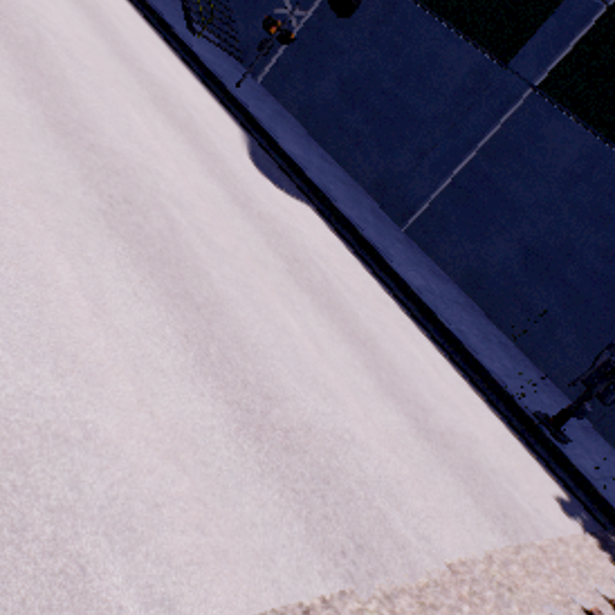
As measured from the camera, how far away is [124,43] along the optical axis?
15863 mm

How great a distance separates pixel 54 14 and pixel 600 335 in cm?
1381

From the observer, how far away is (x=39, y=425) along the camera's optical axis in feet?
15.7

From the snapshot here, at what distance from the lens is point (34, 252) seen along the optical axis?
6.41 m

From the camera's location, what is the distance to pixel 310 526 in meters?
6.18

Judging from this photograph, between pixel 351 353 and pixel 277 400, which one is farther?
pixel 351 353

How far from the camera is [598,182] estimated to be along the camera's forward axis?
17.7 metres

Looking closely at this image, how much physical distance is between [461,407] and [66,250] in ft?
24.1

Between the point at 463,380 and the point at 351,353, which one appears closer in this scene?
the point at 351,353

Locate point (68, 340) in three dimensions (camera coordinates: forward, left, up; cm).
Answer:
(575, 197, -26)

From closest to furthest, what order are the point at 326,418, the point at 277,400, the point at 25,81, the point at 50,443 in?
the point at 50,443, the point at 277,400, the point at 326,418, the point at 25,81

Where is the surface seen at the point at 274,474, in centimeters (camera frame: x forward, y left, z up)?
(641, 31, -147)

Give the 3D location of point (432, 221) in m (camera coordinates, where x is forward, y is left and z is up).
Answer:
(19.96, -3.34, 2.39)

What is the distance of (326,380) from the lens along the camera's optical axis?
889cm

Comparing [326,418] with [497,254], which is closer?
[326,418]

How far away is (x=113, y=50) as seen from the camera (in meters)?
14.6

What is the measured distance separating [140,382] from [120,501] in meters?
1.41

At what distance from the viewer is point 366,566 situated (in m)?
6.32

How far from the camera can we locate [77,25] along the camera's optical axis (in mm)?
14144

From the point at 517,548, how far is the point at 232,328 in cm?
436

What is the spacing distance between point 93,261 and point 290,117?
16756 mm

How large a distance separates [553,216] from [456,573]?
41.7ft

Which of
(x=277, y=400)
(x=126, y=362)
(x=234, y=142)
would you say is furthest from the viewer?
(x=234, y=142)
